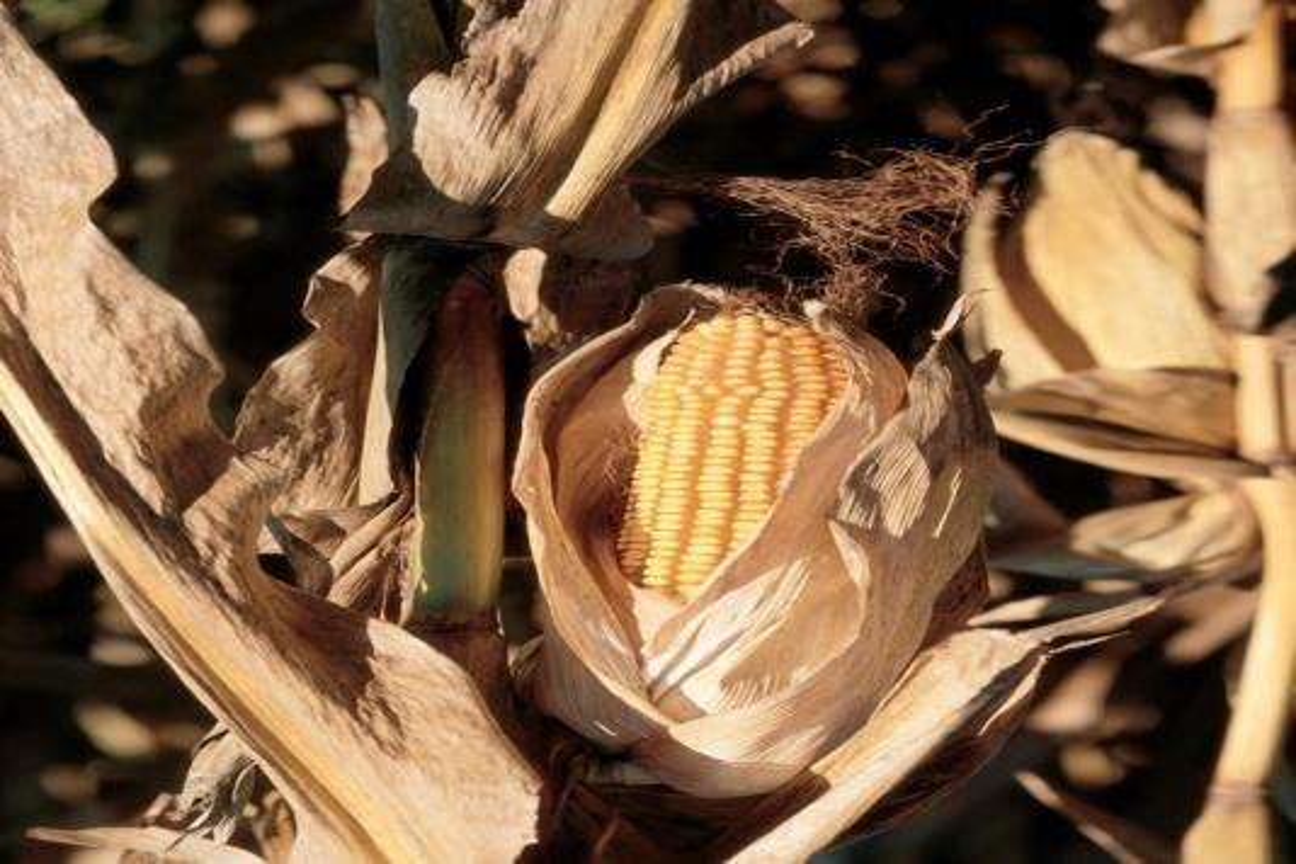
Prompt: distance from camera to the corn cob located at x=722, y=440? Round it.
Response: 33 inches

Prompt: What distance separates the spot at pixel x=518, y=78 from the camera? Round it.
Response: 32 inches

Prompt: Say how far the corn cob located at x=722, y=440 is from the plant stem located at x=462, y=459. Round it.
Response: 3 inches

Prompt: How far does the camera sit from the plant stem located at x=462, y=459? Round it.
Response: 34 inches

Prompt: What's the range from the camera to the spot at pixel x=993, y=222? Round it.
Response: 37 inches

